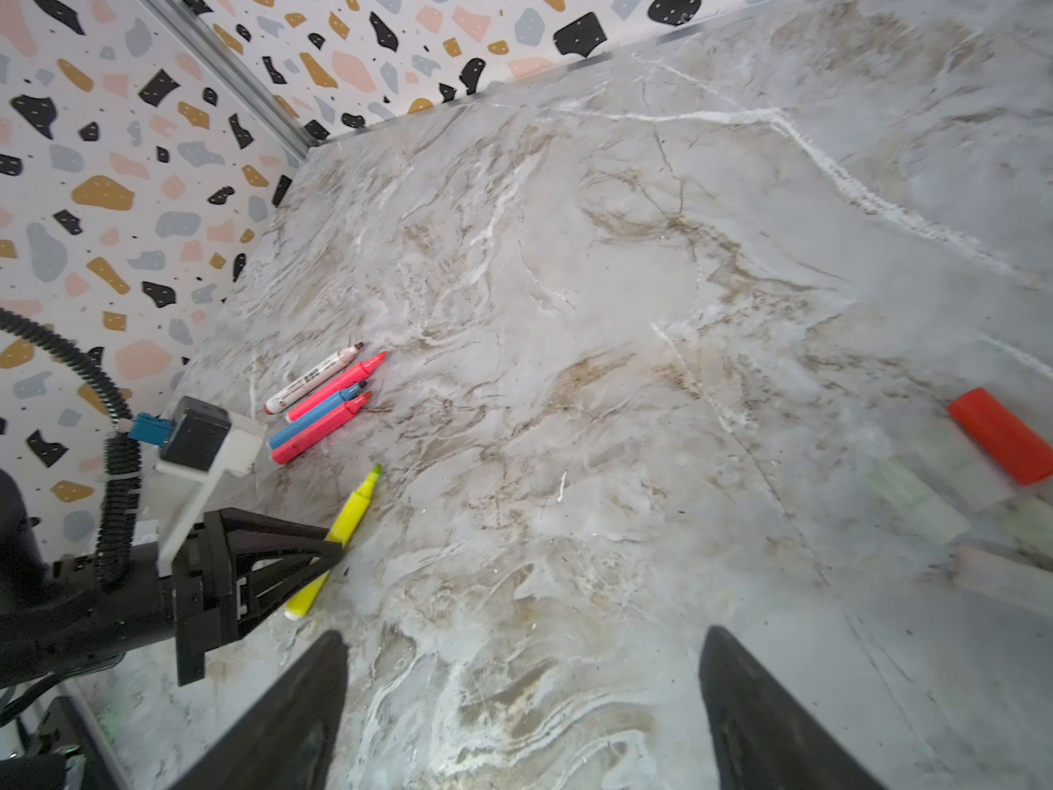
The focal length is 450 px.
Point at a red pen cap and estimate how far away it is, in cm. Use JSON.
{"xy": [1011, 443], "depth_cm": 18.1}
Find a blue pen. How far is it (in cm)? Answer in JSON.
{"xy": [344, 395], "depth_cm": 41.1}
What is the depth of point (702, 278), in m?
0.30
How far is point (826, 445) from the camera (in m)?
0.22
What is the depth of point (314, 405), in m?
0.43
